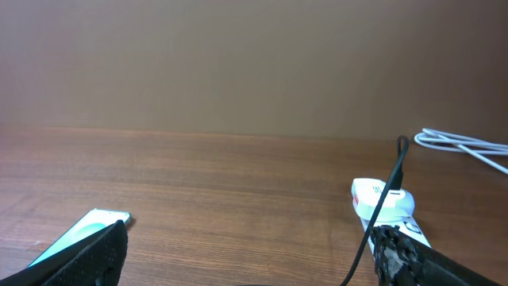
How far in the gripper's pointing direction does the phone lie beyond the fingertips?
a. 210 millimeters
b. 429 millimeters
a.
Left/right offset of the phone with respect to the end effector?
a. right by 218 millimeters
b. left by 218 millimeters
b.
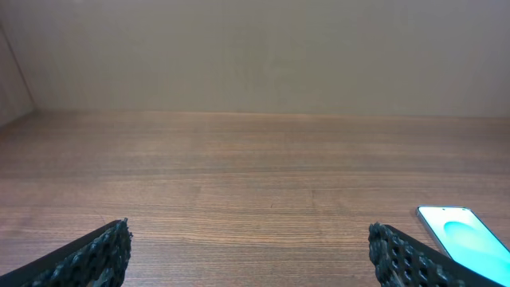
How far in the gripper's pointing direction does the phone lie beyond the fingertips?
a. 146 millimeters
b. 229 millimeters
a.
Left/right offset of the phone with respect to the end effector?
a. left by 246 millimeters
b. right by 246 millimeters
b.
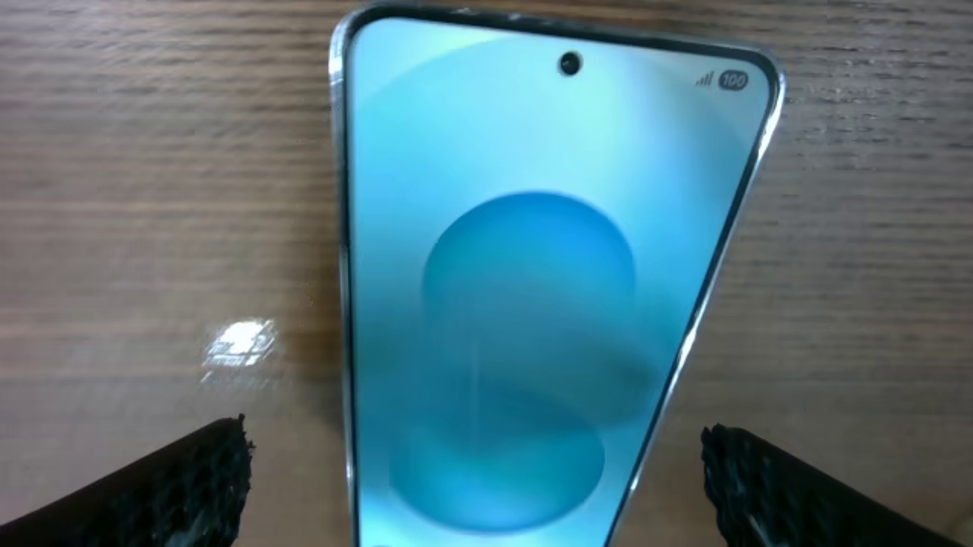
How far in the gripper's pointing direction does the phone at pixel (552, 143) lie beyond the fingertips? No need to be exact.
14 millimeters
Left/right offset of the phone with respect to the end effector? No need to be exact.
right by 12 millimeters
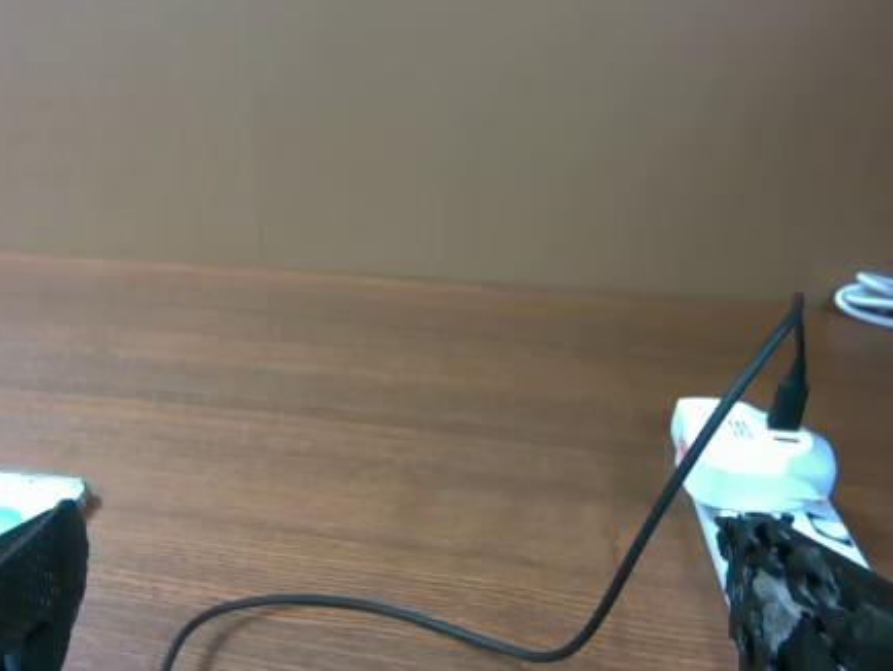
How far in the gripper's pointing direction does the phone lie beyond the fingertips?
a. 87 millimeters
b. 133 millimeters
c. 203 millimeters
c.
Left/right offset of the phone with respect to the end effector?
a. right by 216 millimeters
b. left by 216 millimeters
b.
